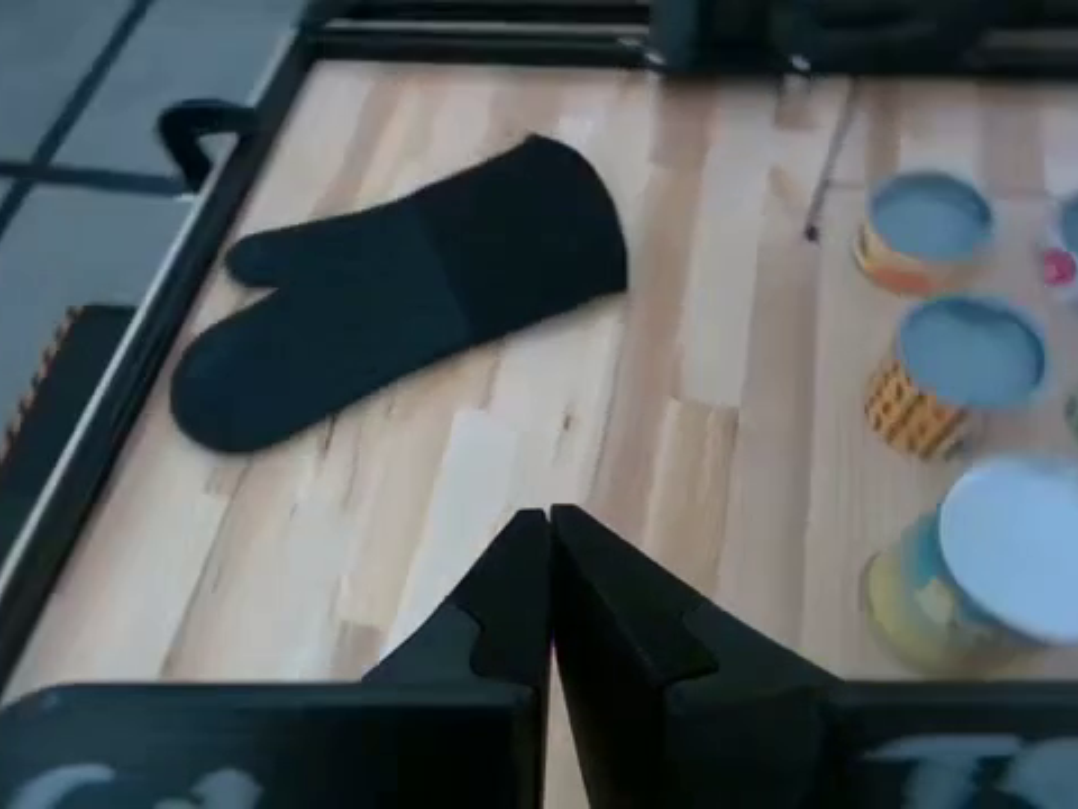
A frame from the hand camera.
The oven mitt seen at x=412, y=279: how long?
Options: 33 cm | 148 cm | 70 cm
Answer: 33 cm
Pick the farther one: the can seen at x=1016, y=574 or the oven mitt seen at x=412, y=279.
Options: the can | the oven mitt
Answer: the oven mitt
